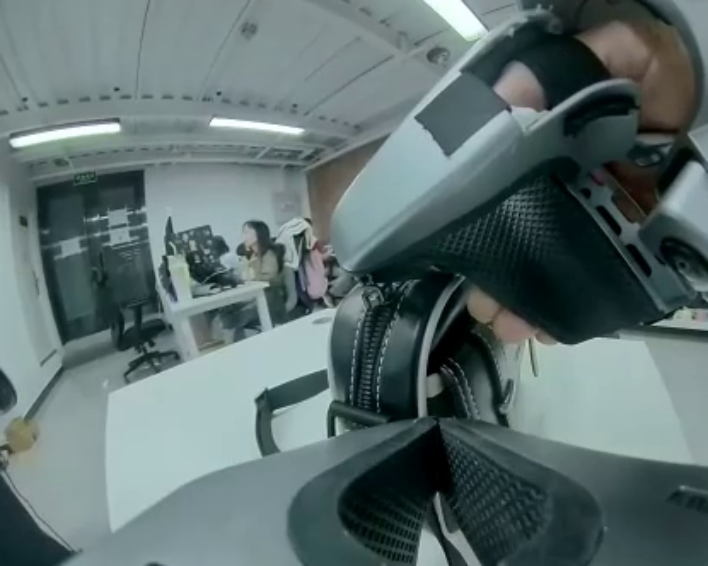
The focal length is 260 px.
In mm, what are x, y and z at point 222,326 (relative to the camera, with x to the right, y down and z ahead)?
(-994, 310, 1959)

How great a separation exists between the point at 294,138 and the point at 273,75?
62.67 inches

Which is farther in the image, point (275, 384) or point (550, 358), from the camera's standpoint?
point (275, 384)

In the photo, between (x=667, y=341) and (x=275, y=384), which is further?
(x=667, y=341)

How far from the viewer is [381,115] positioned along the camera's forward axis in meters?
3.552

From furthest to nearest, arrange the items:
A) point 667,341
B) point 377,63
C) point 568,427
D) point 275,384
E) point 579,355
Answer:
point 377,63 → point 667,341 → point 275,384 → point 579,355 → point 568,427

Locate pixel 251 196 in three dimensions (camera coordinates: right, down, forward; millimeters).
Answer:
(-1836, -1496, 4613)

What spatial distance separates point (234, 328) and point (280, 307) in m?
0.382

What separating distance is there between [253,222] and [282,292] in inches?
22.73

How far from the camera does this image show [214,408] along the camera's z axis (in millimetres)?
364

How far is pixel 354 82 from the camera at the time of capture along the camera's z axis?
2.661 metres

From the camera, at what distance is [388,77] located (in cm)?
257.2

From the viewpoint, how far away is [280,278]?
81.63 inches

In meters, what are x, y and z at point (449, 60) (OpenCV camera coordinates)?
(0.827, -2.372, 2.154)

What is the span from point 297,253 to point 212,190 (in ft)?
10.165

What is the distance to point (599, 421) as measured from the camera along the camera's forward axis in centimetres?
15.8

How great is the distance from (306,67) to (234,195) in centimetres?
262.1

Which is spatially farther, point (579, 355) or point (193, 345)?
point (193, 345)

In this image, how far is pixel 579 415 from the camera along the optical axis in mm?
178

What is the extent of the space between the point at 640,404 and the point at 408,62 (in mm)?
2976

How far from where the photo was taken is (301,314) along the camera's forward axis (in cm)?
220.6

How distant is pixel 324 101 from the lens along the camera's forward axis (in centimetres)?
310.2

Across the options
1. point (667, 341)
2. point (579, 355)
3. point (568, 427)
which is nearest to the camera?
point (568, 427)
